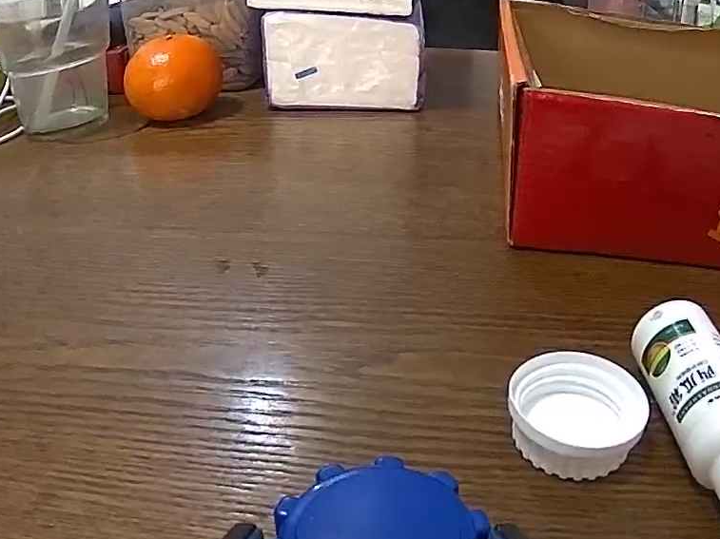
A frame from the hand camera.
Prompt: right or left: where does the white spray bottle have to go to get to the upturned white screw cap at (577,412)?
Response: left

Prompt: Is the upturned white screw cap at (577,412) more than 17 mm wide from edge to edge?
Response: yes

